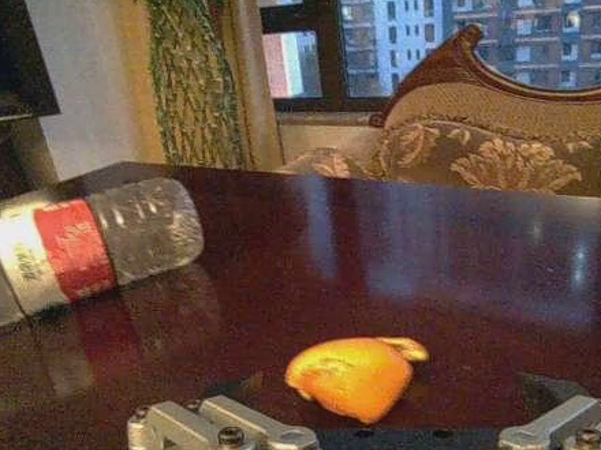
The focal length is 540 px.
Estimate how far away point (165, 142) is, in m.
1.81
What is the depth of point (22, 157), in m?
2.02
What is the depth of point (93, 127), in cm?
214.3
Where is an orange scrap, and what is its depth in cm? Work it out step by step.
Pixel: (353, 378)
Edge pixels: (312, 346), (404, 391)
Size in pixels = sqrt((404 - 312)^2 + (391 - 346)^2) = 102 px
Real size ≈ 4.3 cm
Distance = focal length * real size / size in pixels = 540 * 4.3 / 102 = 22.8 cm
